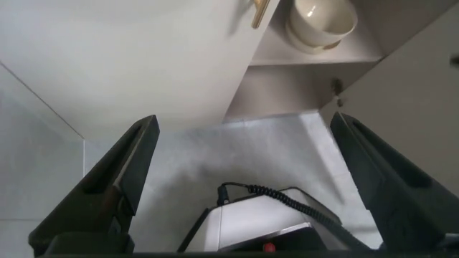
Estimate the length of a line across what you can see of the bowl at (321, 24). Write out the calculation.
Real size ≈ 14.6 cm
Opposite edges: (288, 24), (356, 24)
Apparent size = 356 - 288 = 68 px
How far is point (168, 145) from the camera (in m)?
0.81
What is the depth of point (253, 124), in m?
0.92
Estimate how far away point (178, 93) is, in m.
0.55
